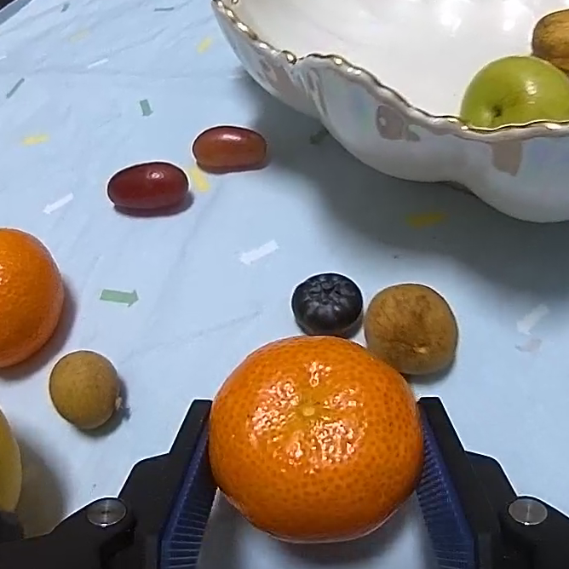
Judging by the image, how wide do you think the smooth orange mandarin @ (313, 431) is? In centimetres, please. A rough figure will do. Tell me briefly. -> 4 cm or so.
Of the two, the smooth orange mandarin @ (313, 431) and the white scalloped bowl, which is closest to the camera? Answer in a sentence. -> The smooth orange mandarin is nearer.
